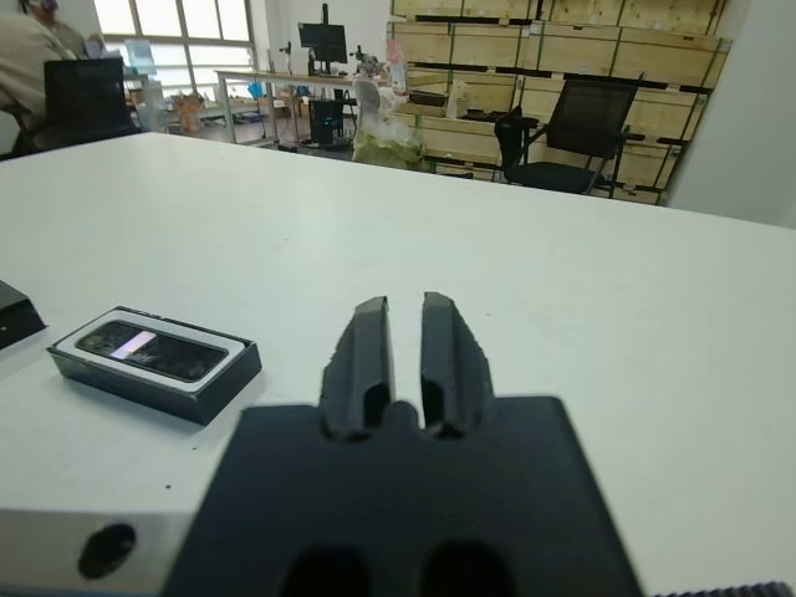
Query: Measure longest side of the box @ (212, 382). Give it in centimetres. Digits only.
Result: 11.0
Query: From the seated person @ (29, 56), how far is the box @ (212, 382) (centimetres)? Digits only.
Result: 246.3
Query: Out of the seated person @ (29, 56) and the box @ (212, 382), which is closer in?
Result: box
